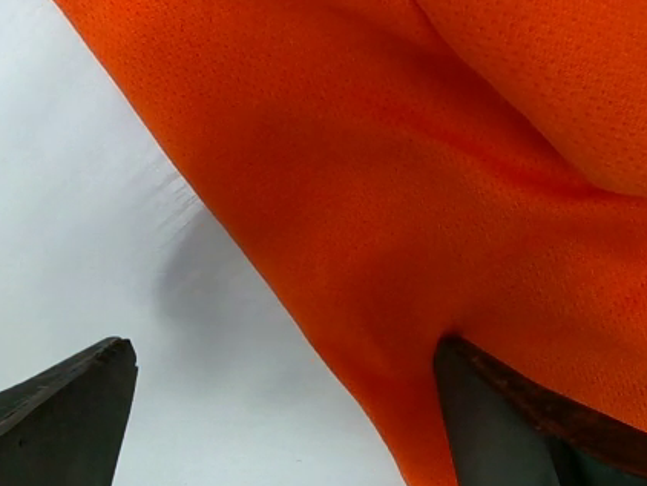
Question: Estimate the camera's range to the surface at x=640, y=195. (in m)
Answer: 0.114

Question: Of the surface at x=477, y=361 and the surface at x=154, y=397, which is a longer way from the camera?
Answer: surface at x=154, y=397

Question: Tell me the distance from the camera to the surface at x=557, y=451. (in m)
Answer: 0.079

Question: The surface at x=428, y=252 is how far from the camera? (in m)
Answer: 0.133

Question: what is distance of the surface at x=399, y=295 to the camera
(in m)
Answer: 0.139

